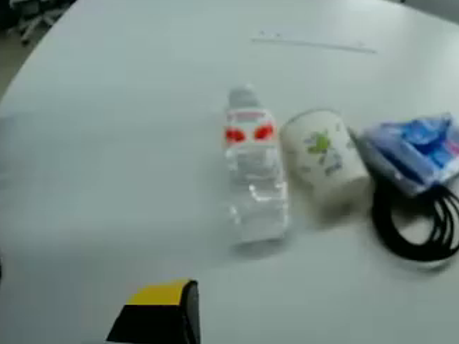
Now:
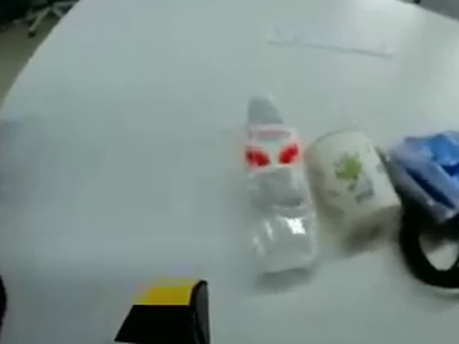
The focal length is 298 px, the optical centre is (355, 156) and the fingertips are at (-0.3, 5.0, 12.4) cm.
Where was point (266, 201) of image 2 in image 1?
[243, 175]
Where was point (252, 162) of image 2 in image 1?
[230, 140]
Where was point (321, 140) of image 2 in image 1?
[294, 120]
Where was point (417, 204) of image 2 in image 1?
[387, 180]
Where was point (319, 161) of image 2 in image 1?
[293, 139]
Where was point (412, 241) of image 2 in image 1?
[384, 216]
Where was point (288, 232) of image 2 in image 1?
[263, 204]
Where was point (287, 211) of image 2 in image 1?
[262, 185]
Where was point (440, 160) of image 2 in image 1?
[410, 138]
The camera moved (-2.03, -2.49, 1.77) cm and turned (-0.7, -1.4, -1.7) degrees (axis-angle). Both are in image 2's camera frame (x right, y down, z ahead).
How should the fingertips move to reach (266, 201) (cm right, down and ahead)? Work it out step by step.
Match in image 1: (243, 175)
Lens distortion: small
Without the rotation = (243, 175) rotated by (0.7, 1.4, 1.7) degrees = (251, 168)
Parallax in y = 168 - 201 = -33 px
Pixels from centre = 168 - 156 = 12 px
Depth = (focal length * move down - pixels from centre * move ahead) / parallax = (298 * (-2.49) - 12 * 1.77) / (-33) = (-742.02 - 21.24) / (-33) = -763.26 / (-33) = 23.1 cm
Right of the camera ≈ -7.1 cm
Down from the camera ≈ 3.6 cm
From the fingertips = (right, down, depth) - fingertips = (-7.1, 3.6, 23.1) - (-0.3, 5.0, 12.4) = (-6.8, -1.4, 10.7) cm
Is that point where the fingertips would close? no
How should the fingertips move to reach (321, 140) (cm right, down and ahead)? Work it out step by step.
Match in image 1: (294, 120)
Lens distortion: small
Without the rotation = (294, 120) rotated by (0.7, 1.4, 1.7) degrees = (303, 115)
Parallax in y = 115 - 140 = -25 px
Pixels from centre = 115 - 156 = -41 px
Depth = (focal length * move down - pixels from centre * move ahead) / parallax = (298 * (-2.49) - (-41) * 1.77) / (-25) = (-742.02 - (-72.57)) / (-25) = -669.45 / (-25) = 26.8 cm
Right of the camera = (x - centre x) * depth / focal length = (321 - 355) * 26.8 / 298 = -3.1 cm
Down from the camera = (y - centre y) * depth / focal length = (140 - 156) * 26.8 / 298 = -1.4 cm
From the fingertips = (right, down, depth) - fingertips = (-3.1, -1.4, 26.8) - (-0.3, 5.0, 12.4) = (-2.8, -6.4, 14.4) cm
Is that point where the fingertips would close? no
